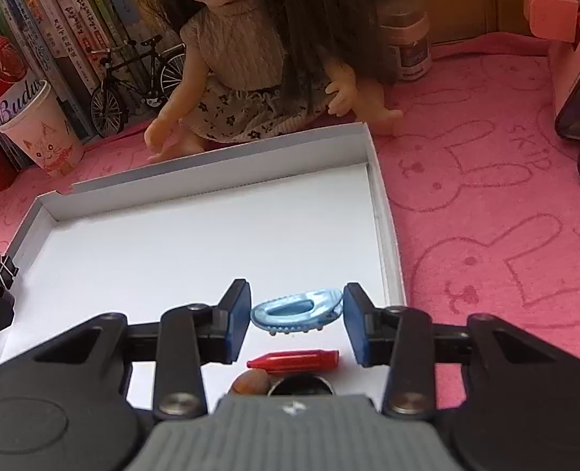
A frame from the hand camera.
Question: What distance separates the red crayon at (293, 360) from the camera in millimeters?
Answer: The depth of the red crayon at (293, 360) is 185 millimeters.

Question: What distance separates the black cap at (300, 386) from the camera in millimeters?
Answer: The depth of the black cap at (300, 386) is 177 millimeters.

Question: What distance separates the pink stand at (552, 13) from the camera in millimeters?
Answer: The depth of the pink stand at (552, 13) is 202 millimeters.

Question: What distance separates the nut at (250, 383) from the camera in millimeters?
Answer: The depth of the nut at (250, 383) is 179 millimeters.

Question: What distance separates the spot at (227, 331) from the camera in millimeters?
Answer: The depth of the spot at (227, 331) is 99 millimeters.

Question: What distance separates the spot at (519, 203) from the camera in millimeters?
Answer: The depth of the spot at (519, 203) is 217 millimeters.

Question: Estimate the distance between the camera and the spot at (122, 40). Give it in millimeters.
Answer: The camera sees the spot at (122, 40) at a depth of 384 millimeters.

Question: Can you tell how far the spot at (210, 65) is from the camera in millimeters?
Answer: The spot at (210, 65) lies at roughly 318 millimeters from the camera.

